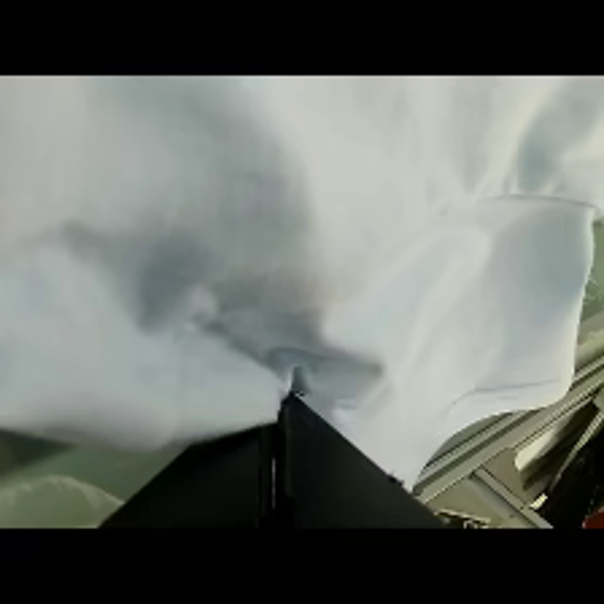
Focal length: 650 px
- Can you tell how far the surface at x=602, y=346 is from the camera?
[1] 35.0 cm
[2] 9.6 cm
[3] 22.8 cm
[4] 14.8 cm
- 1
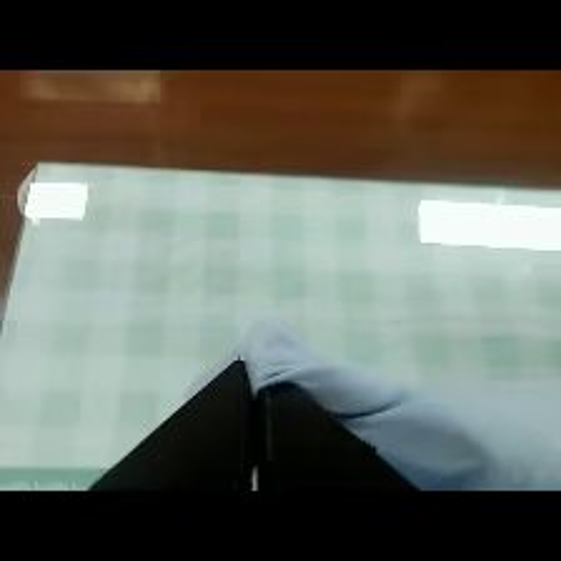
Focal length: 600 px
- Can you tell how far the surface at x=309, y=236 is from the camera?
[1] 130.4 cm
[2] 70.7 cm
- 2
